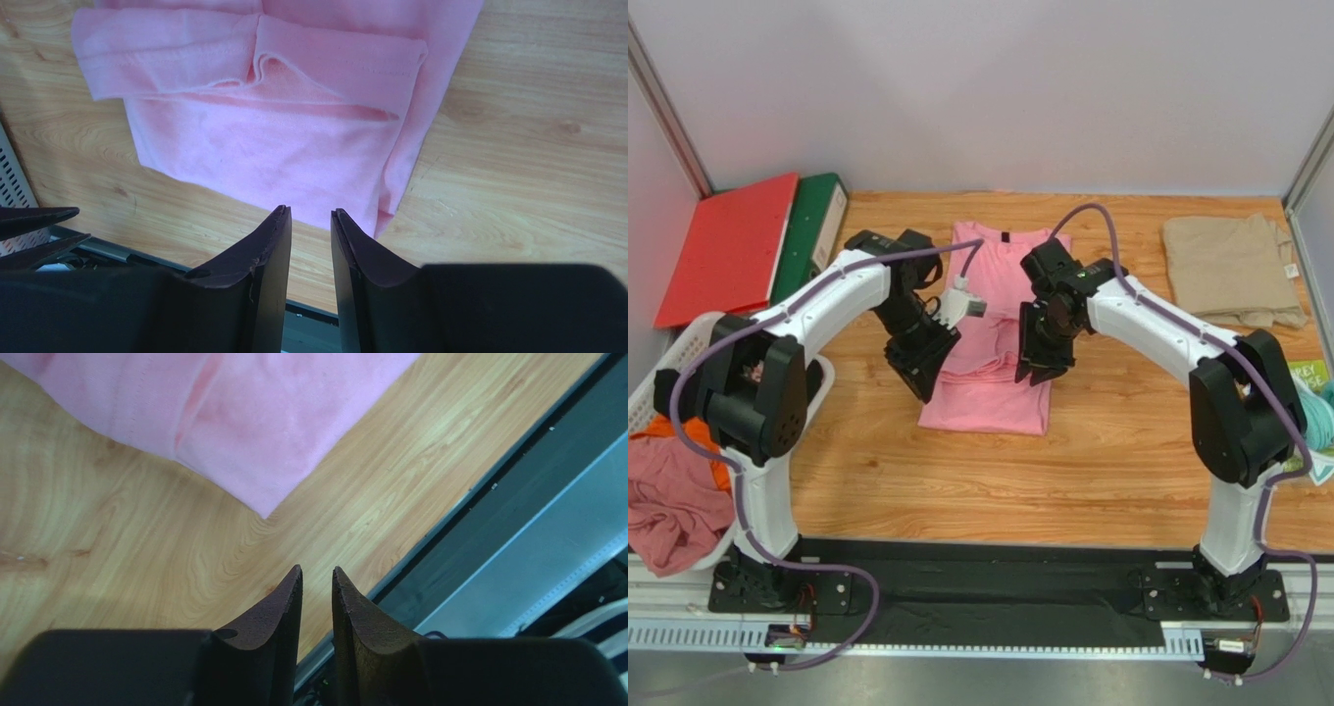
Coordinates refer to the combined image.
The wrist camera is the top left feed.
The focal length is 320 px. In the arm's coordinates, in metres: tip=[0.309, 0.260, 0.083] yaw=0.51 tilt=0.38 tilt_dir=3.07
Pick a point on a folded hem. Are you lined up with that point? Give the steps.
Folded hem: at (327, 57)
Where the gripper would land: (335, 155)
Gap right in the picture: about -0.005 m
Gap up in the picture: about 0.057 m
Picture right, in the arm's axes = (cos(yaw), sin(yaw)) = (cos(0.51), sin(0.51)) = (0.873, 0.488)
Picture up, in the arm's axes = (-sin(yaw), cos(yaw)) = (-0.488, 0.873)
Move = gap right * picture right + gap up * picture up = -0.005 * (0.873, 0.488) + 0.057 * (-0.488, 0.873) = (-0.032, 0.047) m
New position = tip + move = (0.309, 0.260) + (-0.032, 0.047) = (0.277, 0.307) m
Distance to move = sqrt((-0.032)^2 + 0.047^2) = 0.057 m
Lined up (within 0.02 m)? 0.057 >= 0.02, so no
